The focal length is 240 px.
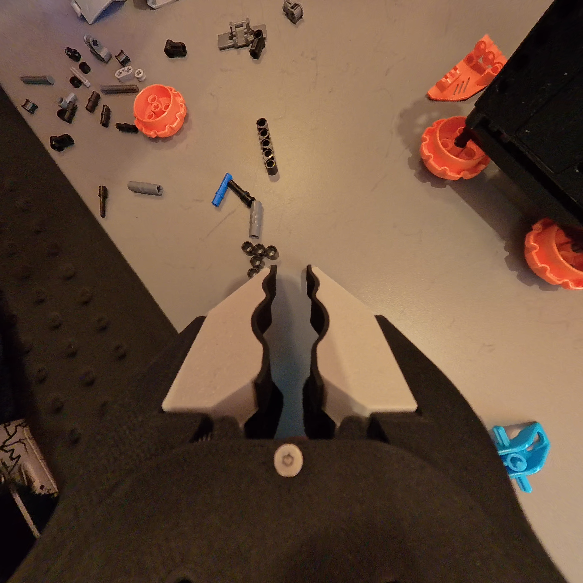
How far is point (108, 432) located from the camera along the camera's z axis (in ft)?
0.188

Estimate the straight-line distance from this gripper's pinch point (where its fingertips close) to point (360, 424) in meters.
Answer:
0.106

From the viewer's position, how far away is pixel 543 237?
124mm

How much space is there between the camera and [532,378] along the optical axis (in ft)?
0.424

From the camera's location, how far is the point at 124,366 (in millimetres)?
143

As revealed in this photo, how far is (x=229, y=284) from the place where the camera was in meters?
0.162

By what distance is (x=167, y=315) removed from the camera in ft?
0.540

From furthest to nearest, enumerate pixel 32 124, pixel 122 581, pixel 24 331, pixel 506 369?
pixel 32 124, pixel 24 331, pixel 506 369, pixel 122 581

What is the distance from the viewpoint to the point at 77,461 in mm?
136

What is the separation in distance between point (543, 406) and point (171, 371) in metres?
0.178

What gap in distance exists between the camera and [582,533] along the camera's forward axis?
0.382 feet

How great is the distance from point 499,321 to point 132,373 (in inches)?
8.26

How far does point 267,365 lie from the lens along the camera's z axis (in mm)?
75

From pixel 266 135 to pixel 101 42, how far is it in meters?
0.190

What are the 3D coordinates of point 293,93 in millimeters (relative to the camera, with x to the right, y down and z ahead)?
(1, -143, 177)

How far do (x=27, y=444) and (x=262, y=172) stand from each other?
0.722ft

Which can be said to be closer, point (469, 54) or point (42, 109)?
point (469, 54)

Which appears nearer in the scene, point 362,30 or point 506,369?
point 506,369

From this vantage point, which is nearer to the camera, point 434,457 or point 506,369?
point 434,457

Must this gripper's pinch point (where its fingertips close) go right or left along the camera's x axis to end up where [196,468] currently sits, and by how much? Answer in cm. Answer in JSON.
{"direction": "left", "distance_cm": 1.9}

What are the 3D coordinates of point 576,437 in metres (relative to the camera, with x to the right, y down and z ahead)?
(0.143, 0.073, 0.123)

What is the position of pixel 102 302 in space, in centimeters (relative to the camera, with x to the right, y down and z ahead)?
(-11.8, 0.7, 15.3)

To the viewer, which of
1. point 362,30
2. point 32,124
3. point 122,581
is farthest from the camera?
point 32,124

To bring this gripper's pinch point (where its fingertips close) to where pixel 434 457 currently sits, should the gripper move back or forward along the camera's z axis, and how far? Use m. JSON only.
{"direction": "back", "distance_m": 0.099}

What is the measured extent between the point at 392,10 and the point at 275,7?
0.088 meters

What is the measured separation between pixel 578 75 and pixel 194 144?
201 mm

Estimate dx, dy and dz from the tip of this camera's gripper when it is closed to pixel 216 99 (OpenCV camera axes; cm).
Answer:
(-5.7, -13.1, 3.4)
